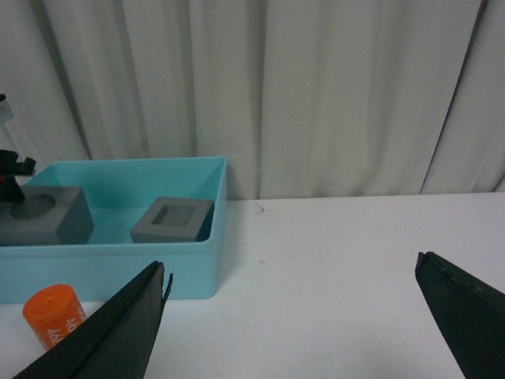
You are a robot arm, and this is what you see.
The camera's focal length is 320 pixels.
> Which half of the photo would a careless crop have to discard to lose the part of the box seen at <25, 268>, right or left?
left
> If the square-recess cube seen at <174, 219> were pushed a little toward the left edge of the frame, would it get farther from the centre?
yes
